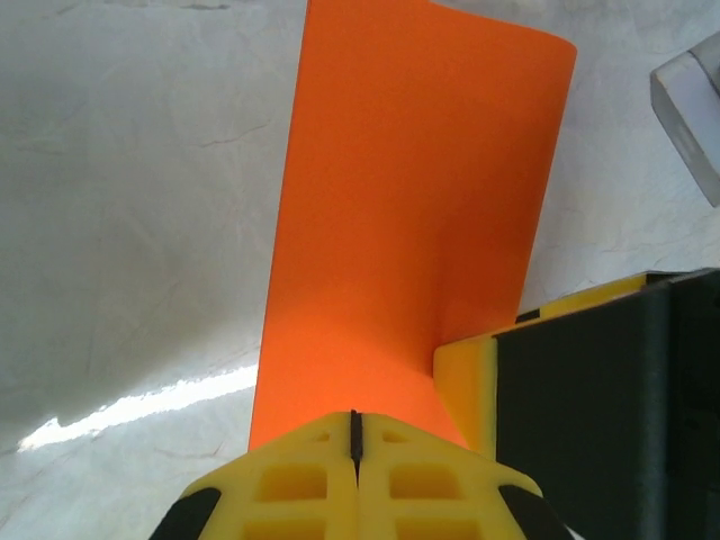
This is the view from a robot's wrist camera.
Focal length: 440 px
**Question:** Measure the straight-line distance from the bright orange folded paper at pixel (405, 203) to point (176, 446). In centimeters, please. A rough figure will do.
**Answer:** 9 centimeters

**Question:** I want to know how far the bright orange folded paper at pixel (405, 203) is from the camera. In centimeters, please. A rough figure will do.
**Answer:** 14 centimeters

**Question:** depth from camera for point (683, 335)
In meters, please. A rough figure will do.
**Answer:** 0.09 meters

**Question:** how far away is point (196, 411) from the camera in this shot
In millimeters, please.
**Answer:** 112 millimeters

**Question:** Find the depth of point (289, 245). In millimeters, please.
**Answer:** 117 millimeters

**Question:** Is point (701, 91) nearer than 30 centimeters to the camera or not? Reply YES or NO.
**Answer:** YES

